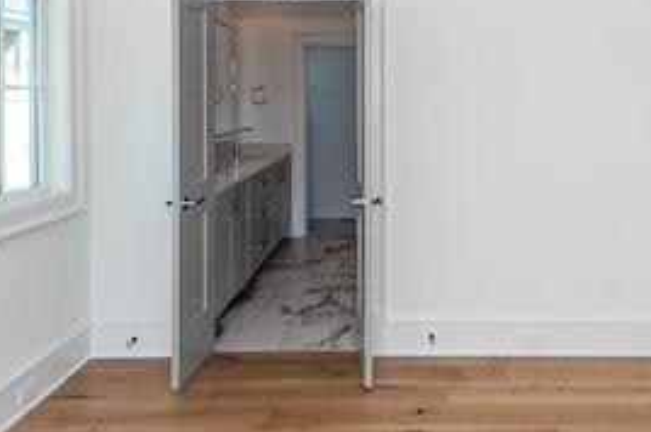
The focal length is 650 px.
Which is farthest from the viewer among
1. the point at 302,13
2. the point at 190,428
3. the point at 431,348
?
the point at 302,13

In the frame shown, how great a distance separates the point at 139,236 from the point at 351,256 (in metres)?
2.71

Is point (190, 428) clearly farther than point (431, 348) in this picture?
No

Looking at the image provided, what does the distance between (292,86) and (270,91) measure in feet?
0.79

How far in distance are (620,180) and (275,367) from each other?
2.17 meters

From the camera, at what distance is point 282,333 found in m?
4.25

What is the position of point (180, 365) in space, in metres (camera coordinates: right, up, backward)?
(-0.69, -0.70, -3.48)

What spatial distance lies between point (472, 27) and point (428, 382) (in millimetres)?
1920

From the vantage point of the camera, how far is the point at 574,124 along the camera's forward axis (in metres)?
3.50

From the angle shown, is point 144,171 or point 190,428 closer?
point 190,428

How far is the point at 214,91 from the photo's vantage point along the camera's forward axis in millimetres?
4325

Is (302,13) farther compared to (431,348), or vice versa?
(302,13)

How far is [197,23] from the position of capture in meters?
3.52

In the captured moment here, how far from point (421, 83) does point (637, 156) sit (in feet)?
4.23

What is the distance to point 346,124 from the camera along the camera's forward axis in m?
8.19

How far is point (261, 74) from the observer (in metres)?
7.01

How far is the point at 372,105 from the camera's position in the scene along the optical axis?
10.6 feet

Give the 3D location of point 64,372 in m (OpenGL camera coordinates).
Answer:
(-1.32, -0.77, -3.71)

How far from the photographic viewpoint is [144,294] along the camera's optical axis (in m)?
3.92

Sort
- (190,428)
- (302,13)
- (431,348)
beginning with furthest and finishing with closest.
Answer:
(302,13) → (431,348) → (190,428)

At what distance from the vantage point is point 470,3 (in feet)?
11.4

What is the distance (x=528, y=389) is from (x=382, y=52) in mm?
1868

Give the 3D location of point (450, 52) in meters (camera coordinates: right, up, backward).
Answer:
(0.72, 0.94, -3.53)
